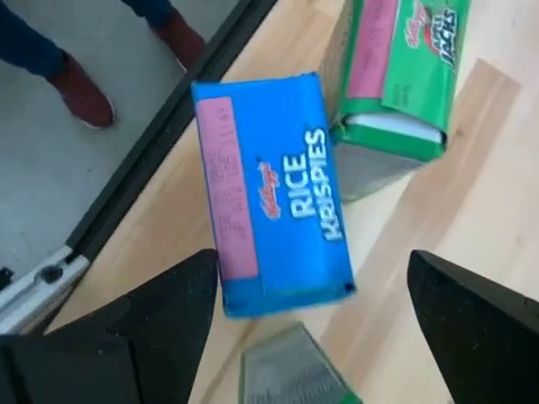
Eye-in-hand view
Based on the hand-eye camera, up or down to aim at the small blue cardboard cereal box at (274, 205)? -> Up
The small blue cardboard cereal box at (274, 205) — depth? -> Approx. 10.8 cm
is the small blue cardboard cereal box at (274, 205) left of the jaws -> Yes
